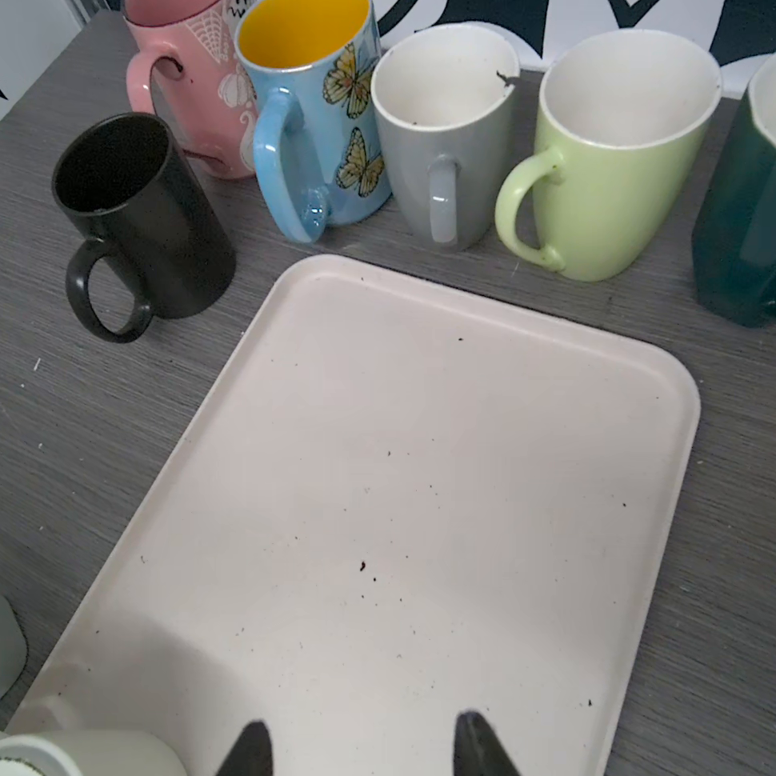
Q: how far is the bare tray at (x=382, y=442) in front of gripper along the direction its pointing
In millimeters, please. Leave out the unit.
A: 221
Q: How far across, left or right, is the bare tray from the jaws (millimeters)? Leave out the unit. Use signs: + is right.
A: 3
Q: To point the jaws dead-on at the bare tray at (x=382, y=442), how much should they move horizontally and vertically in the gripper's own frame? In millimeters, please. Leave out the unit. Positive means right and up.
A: (3, -62)
